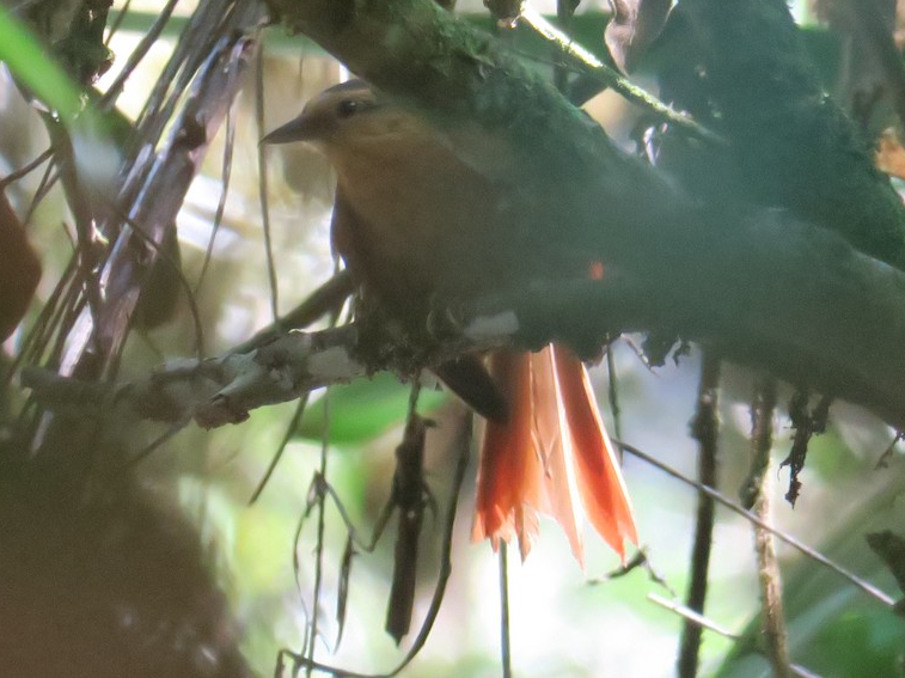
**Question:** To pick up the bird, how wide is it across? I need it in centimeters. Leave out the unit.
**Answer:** 6.8

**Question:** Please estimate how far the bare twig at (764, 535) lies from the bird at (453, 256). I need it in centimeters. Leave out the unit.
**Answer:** 12.7

